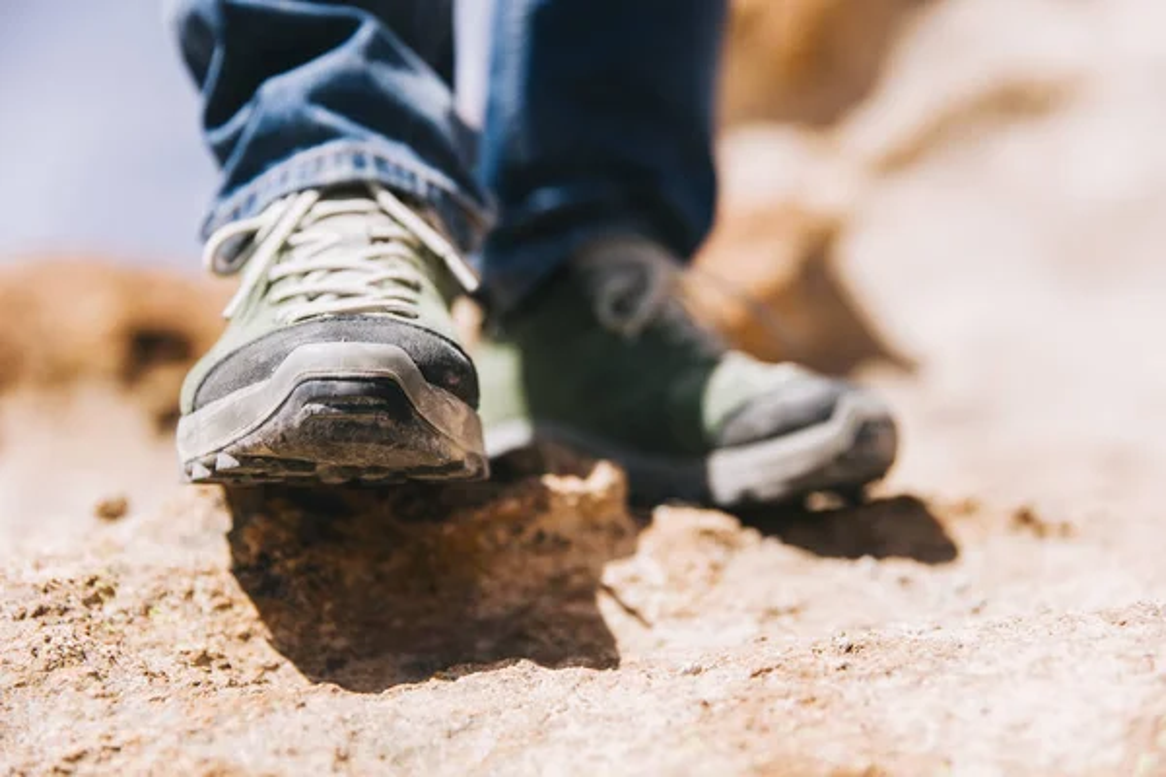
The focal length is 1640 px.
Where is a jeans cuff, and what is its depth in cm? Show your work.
Pixel: (356, 169)
Endpoints: (220, 197), (484, 204)
Span in pixels = sqrt((484 - 220)**2 + (204 - 197)**2) = 264 px
Real span ~ 11.3 cm
Distance from the camera = focal length * real span / span in pixels = 1640 * 11.3 / 264 = 70.2 cm
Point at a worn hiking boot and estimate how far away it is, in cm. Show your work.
Pixel: (669, 391)
Endpoints: (498, 329), (887, 469)
Span in pixels = sqrt((887 - 498)**2 + (469 - 329)**2) = 413 px
Real span ~ 21.1 cm
Distance from the camera = focal length * real span / span in pixels = 1640 * 21.1 / 413 = 83.8 cm
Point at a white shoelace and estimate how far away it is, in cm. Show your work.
Pixel: (327, 269)
Endpoints: (203, 255), (473, 270)
Span in pixels = sqrt((473 - 203)**2 + (270 - 255)**2) = 270 px
Real span ~ 11.2 cm
Distance from the camera = focal length * real span / span in pixels = 1640 * 11.2 / 270 = 68.0 cm
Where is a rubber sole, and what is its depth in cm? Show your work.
Pixel: (743, 467)
Endpoints: (494, 455), (894, 455)
Span in pixels = 894 - 494 = 400 px
Real span ~ 19.3 cm
Distance from the camera = focal length * real span / span in pixels = 1640 * 19.3 / 400 = 79.1 cm
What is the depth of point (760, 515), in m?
0.827
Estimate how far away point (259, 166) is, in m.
0.704
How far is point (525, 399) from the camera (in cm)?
85.7
